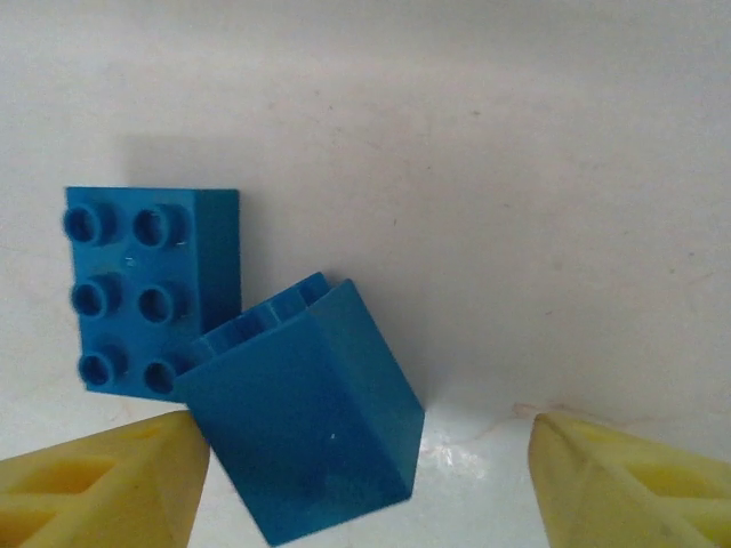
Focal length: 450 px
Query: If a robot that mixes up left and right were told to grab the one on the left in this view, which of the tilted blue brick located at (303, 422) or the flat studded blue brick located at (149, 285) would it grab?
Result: The tilted blue brick
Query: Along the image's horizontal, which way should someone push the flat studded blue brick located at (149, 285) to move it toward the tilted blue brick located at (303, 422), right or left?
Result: Right
